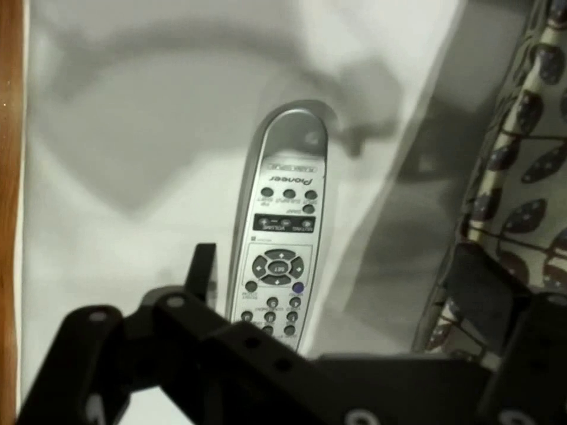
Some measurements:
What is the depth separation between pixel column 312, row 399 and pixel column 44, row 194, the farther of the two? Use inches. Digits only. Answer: 6.2
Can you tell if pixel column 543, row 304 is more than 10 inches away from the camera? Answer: No
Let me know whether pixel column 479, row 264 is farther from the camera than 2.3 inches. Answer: Yes
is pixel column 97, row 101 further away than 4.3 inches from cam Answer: Yes
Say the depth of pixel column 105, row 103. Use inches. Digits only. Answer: 8.6
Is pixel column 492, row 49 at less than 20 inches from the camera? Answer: Yes
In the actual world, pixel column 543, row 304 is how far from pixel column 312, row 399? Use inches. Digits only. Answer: 3.1
